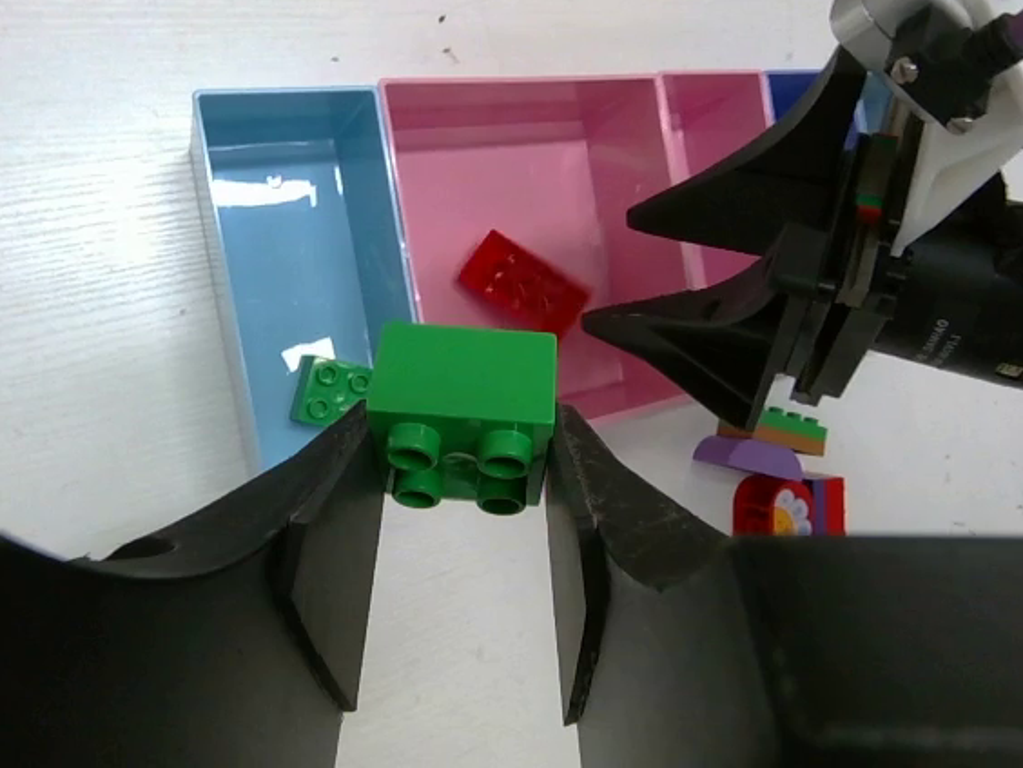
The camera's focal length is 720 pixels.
Q: Is it true that the red lego at (501, 273) is closer to the camera than the green lego at (461, 403)?
A: no
Q: Would the green lego at (461, 403) need a longer hook than the red lego at (501, 273) to pull it in to the camera?
A: no
